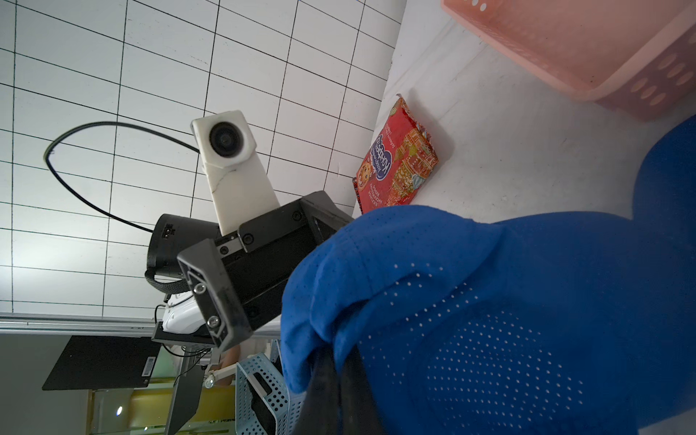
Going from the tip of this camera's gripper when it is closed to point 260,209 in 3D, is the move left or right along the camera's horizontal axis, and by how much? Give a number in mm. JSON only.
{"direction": "left", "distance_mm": 61}

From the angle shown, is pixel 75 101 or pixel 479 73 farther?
pixel 75 101

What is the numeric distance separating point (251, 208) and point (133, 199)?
57.3 centimetres

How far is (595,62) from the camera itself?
0.235 metres

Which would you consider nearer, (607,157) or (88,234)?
(607,157)

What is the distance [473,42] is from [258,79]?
47.2cm

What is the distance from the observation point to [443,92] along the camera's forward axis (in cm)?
44.0

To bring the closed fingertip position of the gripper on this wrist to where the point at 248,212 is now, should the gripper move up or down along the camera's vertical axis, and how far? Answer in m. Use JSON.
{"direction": "up", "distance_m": 0.054}

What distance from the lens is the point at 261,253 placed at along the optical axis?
0.569 feet

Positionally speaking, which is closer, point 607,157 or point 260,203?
point 260,203

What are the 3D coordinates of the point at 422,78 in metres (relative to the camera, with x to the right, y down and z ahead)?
(0.178, -0.272, 0.509)

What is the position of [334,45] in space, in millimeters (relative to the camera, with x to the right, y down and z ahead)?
(-10, -423, 640)

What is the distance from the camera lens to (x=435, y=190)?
0.416 m

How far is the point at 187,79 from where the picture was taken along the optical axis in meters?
0.560

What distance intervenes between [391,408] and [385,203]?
1.381 feet

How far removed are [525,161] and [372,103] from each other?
0.504m

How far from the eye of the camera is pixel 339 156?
2.331 feet

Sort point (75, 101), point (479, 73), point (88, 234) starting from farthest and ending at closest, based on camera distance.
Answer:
1. point (88, 234)
2. point (75, 101)
3. point (479, 73)

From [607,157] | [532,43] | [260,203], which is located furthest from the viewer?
[532,43]

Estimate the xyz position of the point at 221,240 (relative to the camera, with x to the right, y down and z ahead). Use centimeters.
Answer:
(-7.9, 1.4, 16.5)

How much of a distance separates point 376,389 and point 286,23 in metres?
0.727

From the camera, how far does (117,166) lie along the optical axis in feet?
1.818

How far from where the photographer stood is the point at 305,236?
0.616ft

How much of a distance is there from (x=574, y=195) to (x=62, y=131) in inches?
34.34

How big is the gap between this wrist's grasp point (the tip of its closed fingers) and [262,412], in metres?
0.836

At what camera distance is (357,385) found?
0.070 m

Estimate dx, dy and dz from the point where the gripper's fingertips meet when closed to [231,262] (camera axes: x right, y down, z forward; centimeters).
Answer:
(-7.2, -2.2, 6.9)
